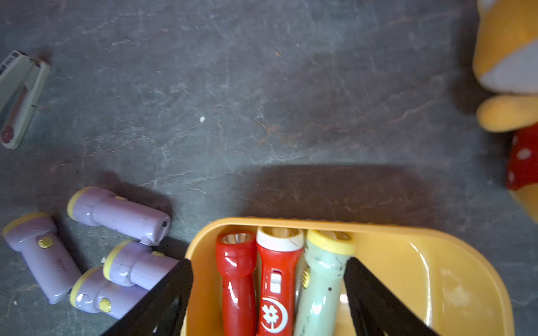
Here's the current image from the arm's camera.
In the photo, the red flashlight at (x=236, y=243) is found to the left of the gripper.
Along the gripper's pointing direction, the red flashlight at (x=236, y=243) lies ahead of the fingertips by 7.6 cm.
